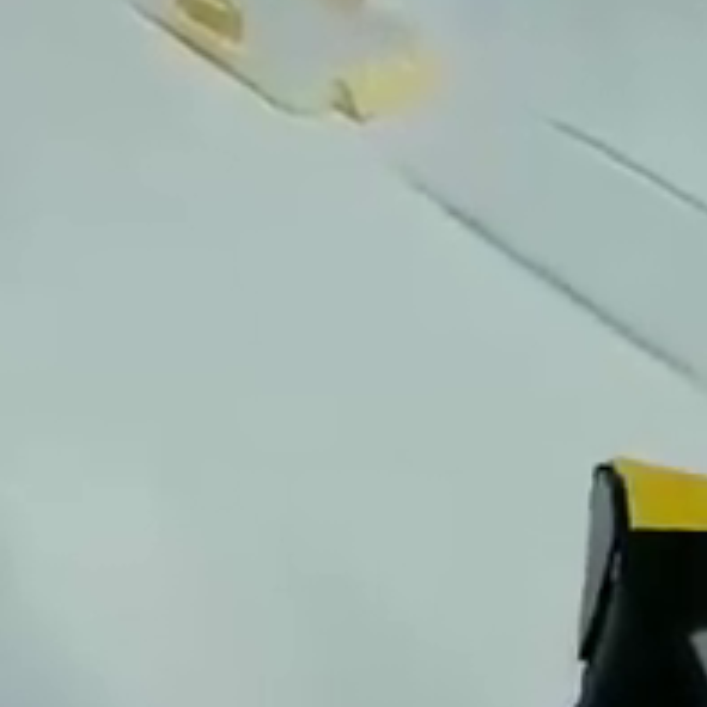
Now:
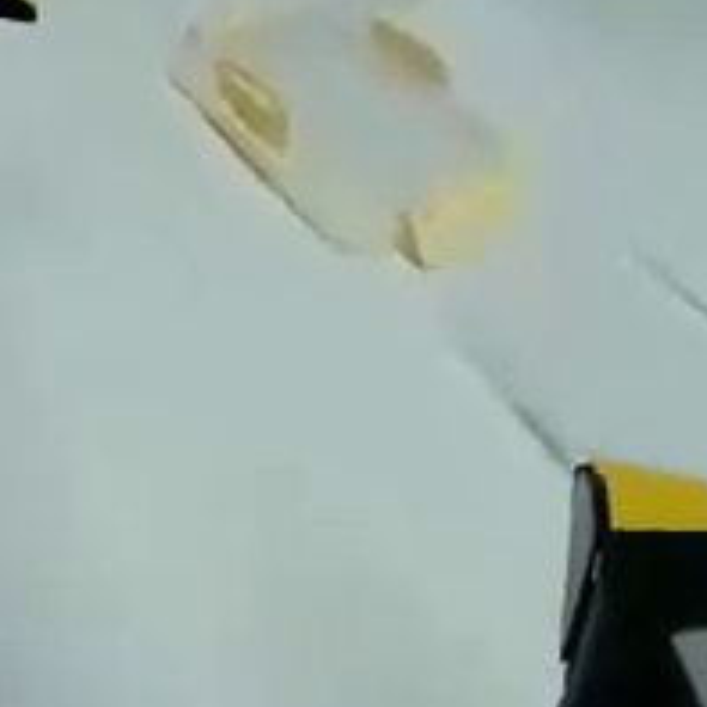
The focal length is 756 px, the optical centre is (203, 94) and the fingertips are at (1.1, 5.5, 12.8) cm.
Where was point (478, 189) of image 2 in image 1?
[399, 66]
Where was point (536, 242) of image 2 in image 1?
[452, 103]
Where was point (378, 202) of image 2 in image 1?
[318, 77]
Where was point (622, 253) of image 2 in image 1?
[527, 110]
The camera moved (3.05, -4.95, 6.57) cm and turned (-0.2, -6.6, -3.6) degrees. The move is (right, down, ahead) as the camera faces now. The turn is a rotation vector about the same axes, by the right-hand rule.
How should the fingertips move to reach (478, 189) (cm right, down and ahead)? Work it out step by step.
In image 1: (399, 66)
Lens distortion: large, but it has little effect on this depth
Corrected for the turn = (399, 66) rotated by (0.2, 6.6, 3.6) degrees = (497, 78)
Parallax in y = 78 - 189 = -111 px
Pixels from centre = 78 - 94 = -16 px
Depth = (focal length * move down - pixels from centre * move ahead) / parallax = (756 * (-4.95) - (-16) * 6.57) / (-111) = (-3742.2 - (-105.12)) / (-111) = -3637.08 / (-111) = 32.8 cm
Right of the camera: about 12.6 cm
Down from the camera: about 4.3 cm
From the fingertips = (right, down, depth) - fingertips = (12.6, 4.3, 32.8) - (1.1, 5.5, 12.8) = (11.5, -1.2, 20.0) cm
Between the fingers? no
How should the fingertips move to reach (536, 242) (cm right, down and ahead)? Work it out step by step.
In image 1: (452, 103)
Lens distortion: too large to triangulate
Estimated depth: about 29.7 cm
Right of the camera: about 14.3 cm
Down from the camera: about 6.3 cm
From the fingertips = (right, down, depth) - fingertips = (14.3, 6.3, 29.7) - (1.1, 5.5, 12.8) = (13.2, 0.8, 16.9) cm
Between the fingers? no
